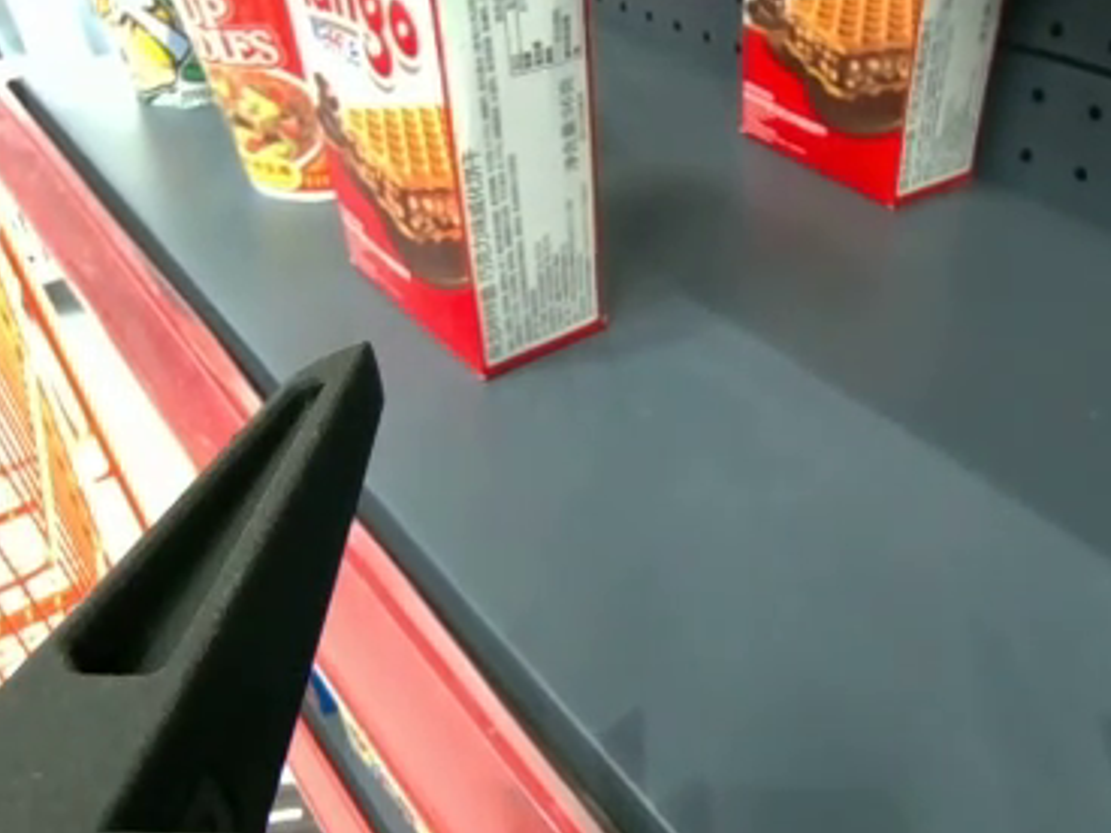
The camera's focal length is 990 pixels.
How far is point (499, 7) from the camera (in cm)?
22.8
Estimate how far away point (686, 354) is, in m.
0.296
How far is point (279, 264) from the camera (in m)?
0.337
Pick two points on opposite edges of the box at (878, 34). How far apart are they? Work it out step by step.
Physical size ~ 9.5 cm
Opposite edges: (743, 31), (994, 37)
Size in pixels = sqrt((994 - 743)**2 + (37 - 31)**2) = 251 px
